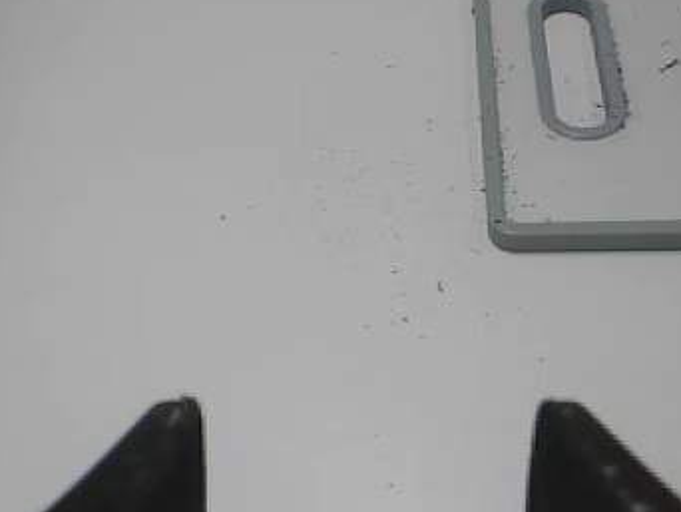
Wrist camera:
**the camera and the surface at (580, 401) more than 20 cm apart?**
Yes.

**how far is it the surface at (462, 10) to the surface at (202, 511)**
43.4 cm.

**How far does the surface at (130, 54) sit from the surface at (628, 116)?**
25.8 cm.

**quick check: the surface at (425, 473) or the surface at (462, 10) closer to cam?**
The surface at (425, 473).

